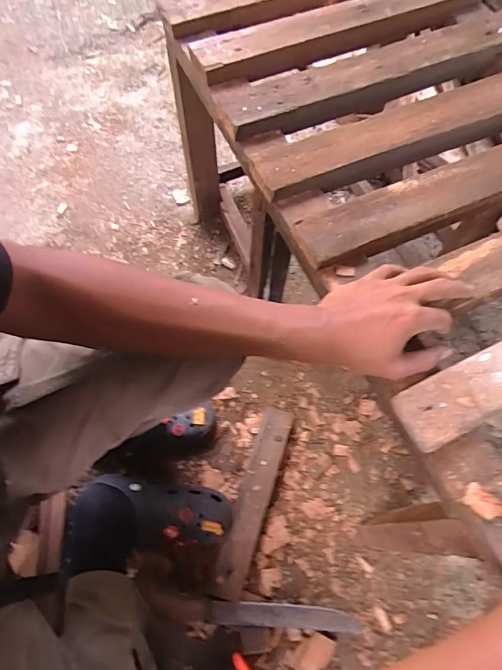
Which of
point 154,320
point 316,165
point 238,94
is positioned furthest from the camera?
point 238,94

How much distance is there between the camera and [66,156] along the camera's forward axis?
41.76 inches

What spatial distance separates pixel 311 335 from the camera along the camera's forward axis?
0.380 m

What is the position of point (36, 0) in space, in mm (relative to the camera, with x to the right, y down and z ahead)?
(-643, -1004, 1315)

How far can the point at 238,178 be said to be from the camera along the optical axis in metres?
1.003

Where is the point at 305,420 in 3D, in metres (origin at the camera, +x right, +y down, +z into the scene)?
(0.103, 0.162, 0.812)

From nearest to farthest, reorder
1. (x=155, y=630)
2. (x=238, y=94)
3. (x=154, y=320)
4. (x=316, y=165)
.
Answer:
(x=154, y=320), (x=316, y=165), (x=238, y=94), (x=155, y=630)

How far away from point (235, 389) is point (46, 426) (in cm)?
43.4

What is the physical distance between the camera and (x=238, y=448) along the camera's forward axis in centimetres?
79.7

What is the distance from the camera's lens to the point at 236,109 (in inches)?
20.74

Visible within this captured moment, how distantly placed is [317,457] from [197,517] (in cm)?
24.0

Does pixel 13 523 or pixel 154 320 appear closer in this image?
pixel 154 320

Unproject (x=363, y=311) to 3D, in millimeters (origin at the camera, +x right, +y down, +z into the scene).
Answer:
(102, -21, 388)

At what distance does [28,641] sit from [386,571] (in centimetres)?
52.5

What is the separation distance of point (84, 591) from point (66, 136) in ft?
3.309

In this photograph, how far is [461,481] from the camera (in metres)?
0.377

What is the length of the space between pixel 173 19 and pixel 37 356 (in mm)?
498

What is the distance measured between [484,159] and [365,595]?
665 millimetres

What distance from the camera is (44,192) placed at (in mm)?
1019

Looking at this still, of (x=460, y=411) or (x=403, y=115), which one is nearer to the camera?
(x=460, y=411)

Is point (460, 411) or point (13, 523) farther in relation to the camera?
point (13, 523)

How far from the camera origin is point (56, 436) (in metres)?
0.455

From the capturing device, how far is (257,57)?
0.570 meters
